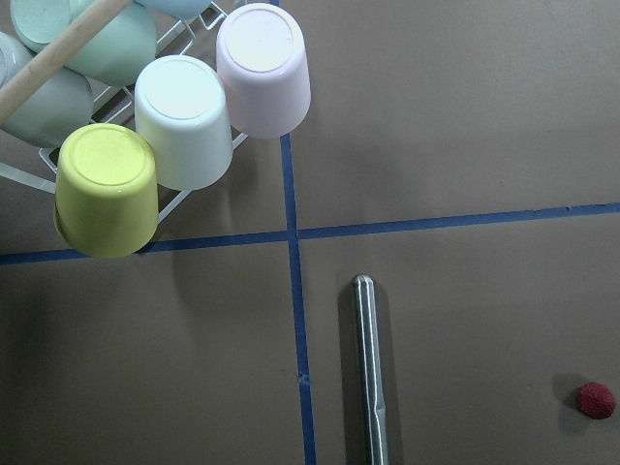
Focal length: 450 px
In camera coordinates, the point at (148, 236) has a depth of 13.7 inches.
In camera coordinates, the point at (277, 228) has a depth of 17.0 inches.
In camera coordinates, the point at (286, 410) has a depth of 16.2 inches.
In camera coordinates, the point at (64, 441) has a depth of 16.2 inches.
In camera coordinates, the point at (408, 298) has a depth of 16.6 inches.
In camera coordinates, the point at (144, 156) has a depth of 11.8 inches.
